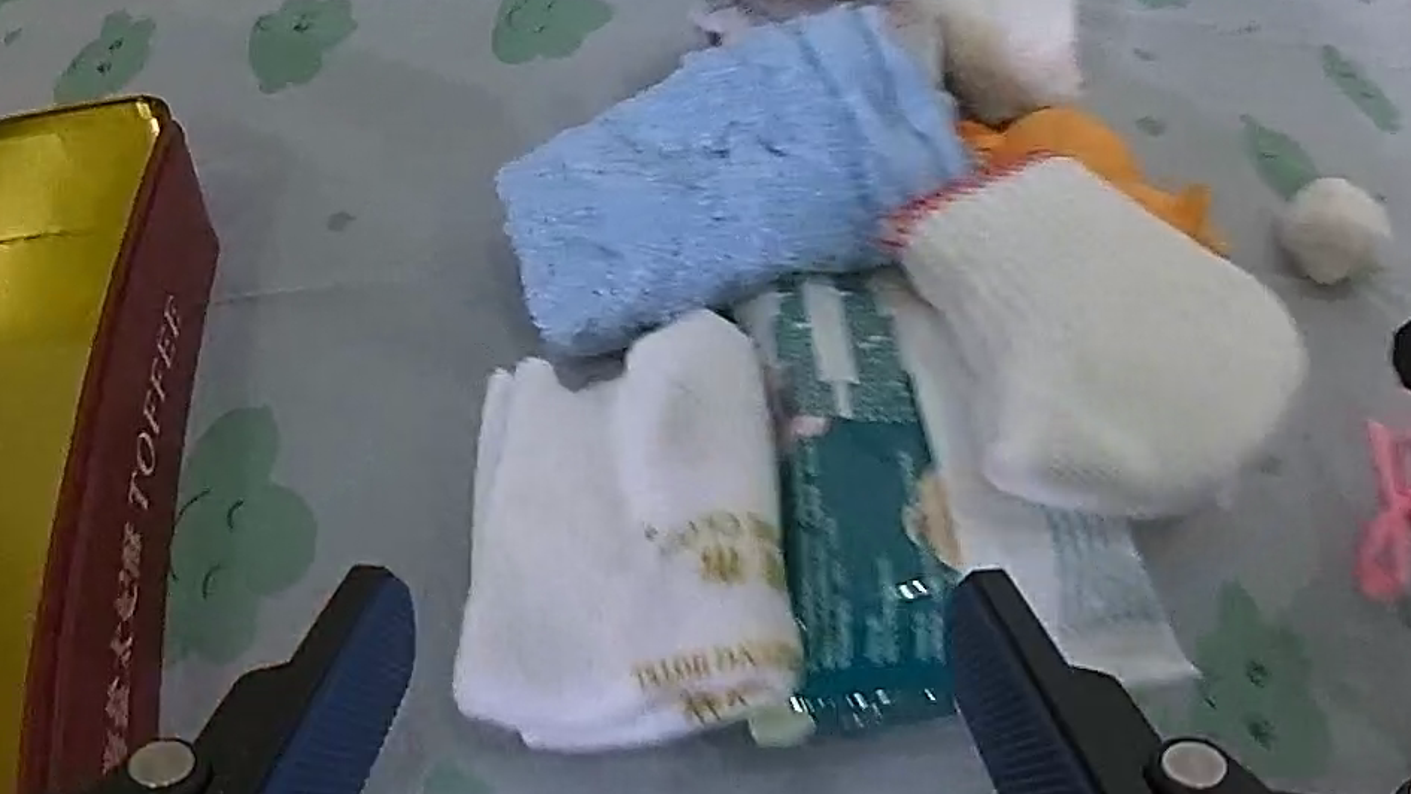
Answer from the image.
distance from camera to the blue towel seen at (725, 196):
22 cm
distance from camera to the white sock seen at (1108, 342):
17 cm
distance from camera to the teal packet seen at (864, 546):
17 cm
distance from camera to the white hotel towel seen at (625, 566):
17 cm
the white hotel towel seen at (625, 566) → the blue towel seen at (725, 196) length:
10 cm
